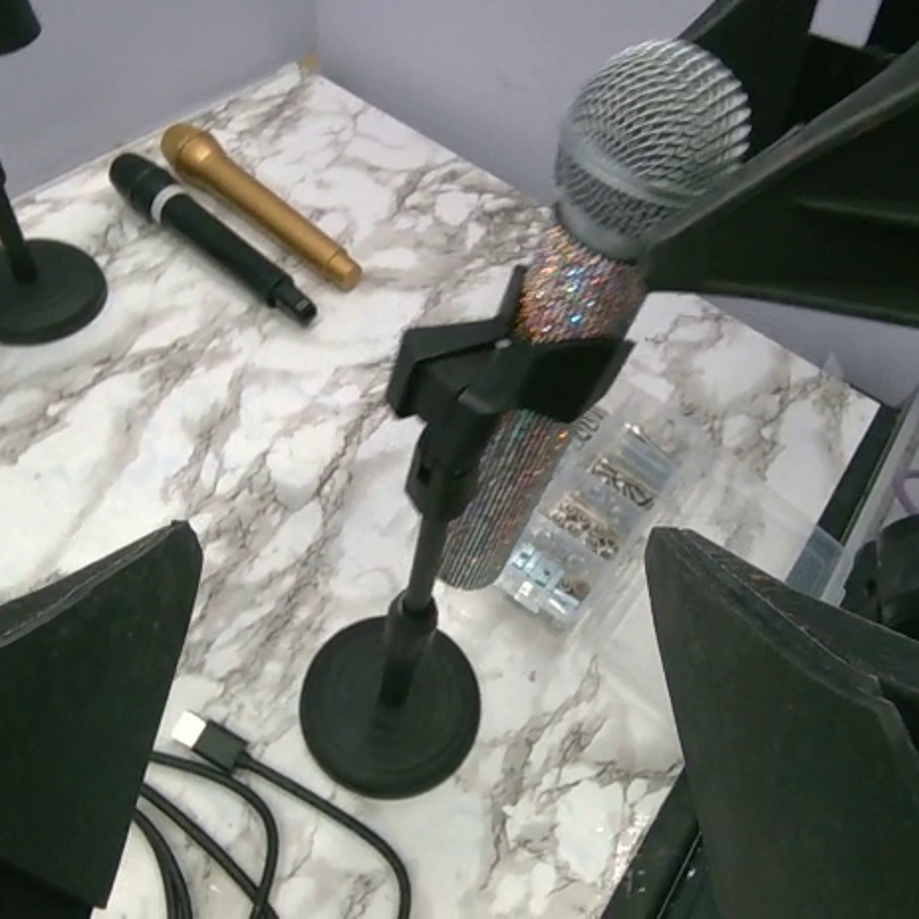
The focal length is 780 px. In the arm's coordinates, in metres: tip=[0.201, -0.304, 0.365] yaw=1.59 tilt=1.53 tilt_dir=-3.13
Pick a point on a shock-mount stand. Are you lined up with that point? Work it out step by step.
Shock-mount stand: pixel (390, 695)
Where the gripper would land if it went straight down: (346, 873)
Gap right in the image ≈ 0.017 m
Gap up in the image ≈ 0.088 m
Image right, in the arm's axes = (cos(yaw), sin(yaw)) = (cos(1.59), sin(1.59)) = (-0.019, 1.000)
Image up, in the arm's axes = (-sin(yaw), cos(yaw)) = (-1.000, -0.019)
Move = gap right × image right + gap up × image up = 0.017 × (-0.019, 1.000) + 0.088 × (-1.000, -0.019) = (-0.088, 0.015) m
New position = tip + move = (0.201, -0.304) + (-0.088, 0.015) = (0.113, -0.289) m
Distance to move = √((-0.088)² + 0.015²) = 0.089 m
Lined up (within 0.02 m)? 0.089 ≥ 0.02, so no
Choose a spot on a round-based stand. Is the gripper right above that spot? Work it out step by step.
Round-based stand: pixel (386, 751)
Where the gripper would land if it went straight down: (346, 873)
Gap right in the image ≈ 0.017 m
Gap up in the image ≈ 0.063 m
Image right, in the arm's axes = (cos(yaw), sin(yaw)) = (cos(1.59), sin(1.59)) = (-0.019, 1.000)
Image up, in the arm's axes = (-sin(yaw), cos(yaw)) = (-1.000, -0.019)
Move = gap right × image right + gap up × image up = 0.017 × (-0.019, 1.000) + 0.063 × (-1.000, -0.019) = (-0.063, 0.016) m
New position = tip + move = (0.201, -0.304) + (-0.063, 0.016) = (0.138, -0.288) m
Distance to move = √((-0.063)² + 0.016²) = 0.065 m
Lined up (within 0.02 m)? 0.065 ≥ 0.02, so no
